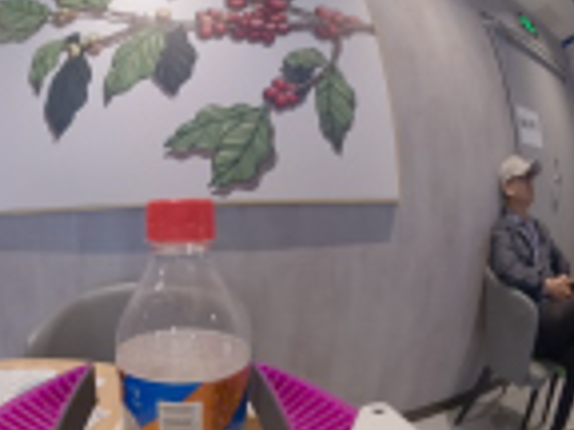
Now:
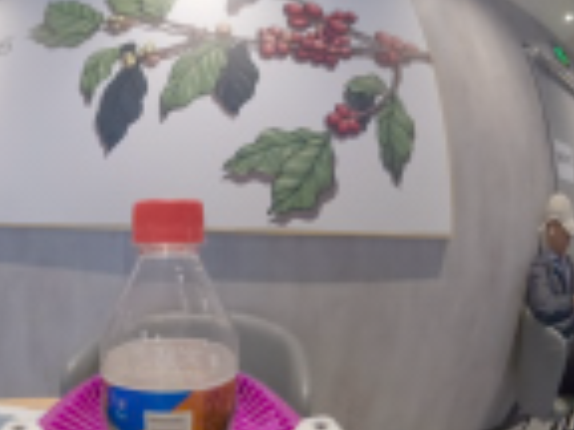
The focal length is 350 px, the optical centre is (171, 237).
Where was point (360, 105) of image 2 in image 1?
[298, 78]
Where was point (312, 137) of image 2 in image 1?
[251, 111]
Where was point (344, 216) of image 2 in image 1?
[285, 185]
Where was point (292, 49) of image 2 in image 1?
[230, 29]
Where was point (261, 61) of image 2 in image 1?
[199, 42]
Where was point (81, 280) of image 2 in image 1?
[41, 261]
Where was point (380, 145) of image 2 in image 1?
[320, 115]
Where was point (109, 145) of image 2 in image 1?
[58, 131]
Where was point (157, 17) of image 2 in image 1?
[100, 7]
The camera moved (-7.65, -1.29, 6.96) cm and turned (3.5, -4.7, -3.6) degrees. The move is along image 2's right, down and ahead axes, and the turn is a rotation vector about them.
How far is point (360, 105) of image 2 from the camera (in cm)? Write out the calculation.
In image 1: (298, 78)
Lens distortion: too large to triangulate
Depth ≈ 99.8 cm
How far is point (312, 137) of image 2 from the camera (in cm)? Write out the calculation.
In image 1: (251, 111)
Lens distortion: too large to triangulate
Depth ≈ 104.2 cm
